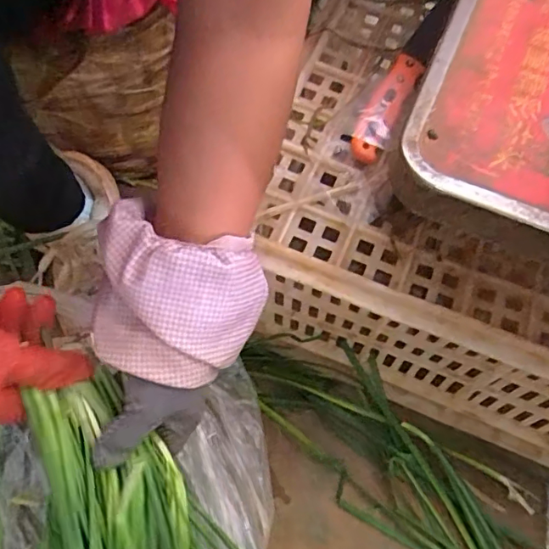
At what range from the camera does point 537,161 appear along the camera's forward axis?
0.312 m

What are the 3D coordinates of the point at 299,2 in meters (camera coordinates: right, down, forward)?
(0.014, -0.154, 0.301)

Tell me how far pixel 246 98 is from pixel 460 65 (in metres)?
0.141

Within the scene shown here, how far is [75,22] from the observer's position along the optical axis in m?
0.409

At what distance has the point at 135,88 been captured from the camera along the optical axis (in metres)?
0.517

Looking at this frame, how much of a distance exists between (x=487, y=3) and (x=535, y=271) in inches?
7.47

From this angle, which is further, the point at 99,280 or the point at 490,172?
the point at 99,280

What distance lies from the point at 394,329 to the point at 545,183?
0.157 m

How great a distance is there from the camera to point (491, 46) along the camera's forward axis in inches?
13.70

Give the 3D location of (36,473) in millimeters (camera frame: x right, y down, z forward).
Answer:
(-207, 174, 465)

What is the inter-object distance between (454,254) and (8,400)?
326 mm

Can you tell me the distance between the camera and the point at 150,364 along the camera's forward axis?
338 mm

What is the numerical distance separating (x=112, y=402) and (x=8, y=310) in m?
0.096

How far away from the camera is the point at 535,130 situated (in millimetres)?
320

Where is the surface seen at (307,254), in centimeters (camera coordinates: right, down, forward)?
(2.4, -1.5, 38.2)

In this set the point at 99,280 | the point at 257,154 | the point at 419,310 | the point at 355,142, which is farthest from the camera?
the point at 99,280

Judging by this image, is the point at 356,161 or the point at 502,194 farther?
the point at 356,161

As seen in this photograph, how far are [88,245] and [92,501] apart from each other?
212 millimetres

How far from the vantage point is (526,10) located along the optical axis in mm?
363

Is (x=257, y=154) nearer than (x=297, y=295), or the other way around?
(x=257, y=154)

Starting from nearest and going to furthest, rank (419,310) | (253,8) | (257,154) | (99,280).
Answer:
(253,8) < (257,154) < (419,310) < (99,280)

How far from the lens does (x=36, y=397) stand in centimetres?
35.9

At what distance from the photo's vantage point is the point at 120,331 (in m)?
0.342
